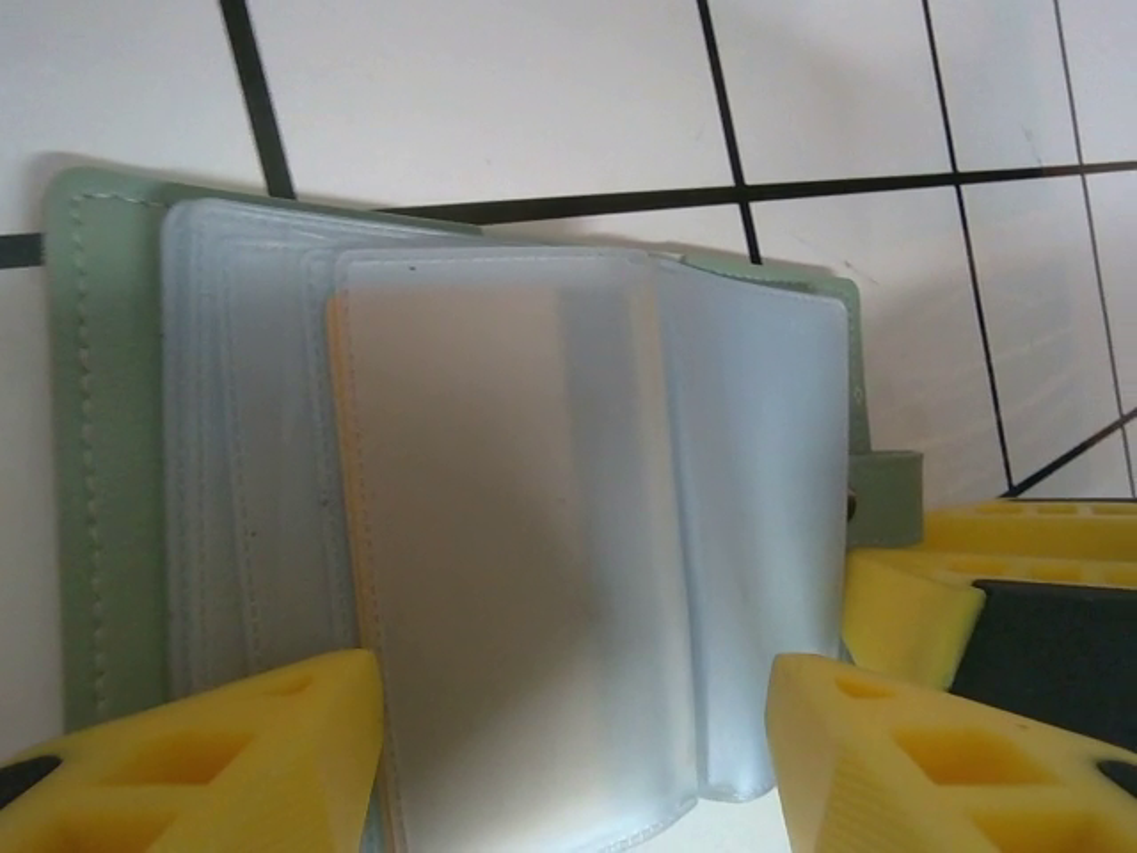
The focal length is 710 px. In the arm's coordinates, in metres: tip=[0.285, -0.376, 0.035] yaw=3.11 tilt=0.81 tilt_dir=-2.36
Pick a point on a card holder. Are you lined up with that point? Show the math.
Card holder: at (107, 445)
Going straight down, the gripper lands at: (510, 662)
Gap right in the image ≈ -0.053 m
Gap up in the image ≈ 0.031 m
Image right, in the arm's axes = (cos(yaw), sin(yaw)) = (cos(3.11), sin(3.11)) = (-1.000, 0.032)
Image up, in the arm's axes = (-sin(yaw), cos(yaw)) = (-0.032, -1.000)
Move = gap right × image right + gap up × image up = -0.053 × (-1.000, 0.032) + 0.031 × (-0.032, -1.000) = (0.052, -0.033) m
Goal = tip + move = (0.285, -0.376) + (0.052, -0.033) = (0.337, -0.409) m
Length of the move = √(0.052² + (-0.033)²) = 0.062 m
Lined up (within 0.02 m)? 0.062 ≥ 0.02, so no
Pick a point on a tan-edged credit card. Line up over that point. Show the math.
Tan-edged credit card: at (480, 534)
Going straight down, the gripper lands at: (510, 662)
Gap right in the image ≈ -0.005 m
Gap up in the image ≈ 0.020 m
Image right, in the arm's axes = (cos(yaw), sin(yaw)) = (cos(3.11), sin(3.11)) = (-1.000, 0.032)
Image up, in the arm's axes = (-sin(yaw), cos(yaw)) = (-0.032, -1.000)
Move = gap right × image right + gap up × image up = -0.005 × (-1.000, 0.032) + 0.020 × (-0.032, -1.000) = (0.004, -0.020) m
Goal = tip + move = (0.285, -0.376) + (0.004, -0.020) = (0.289, -0.396) m
Length of the move = √(0.004² + (-0.020)²) = 0.02040 m
Lined up to begin with (within 0.02 m)? 0.02040 ≥ 0.02, so no
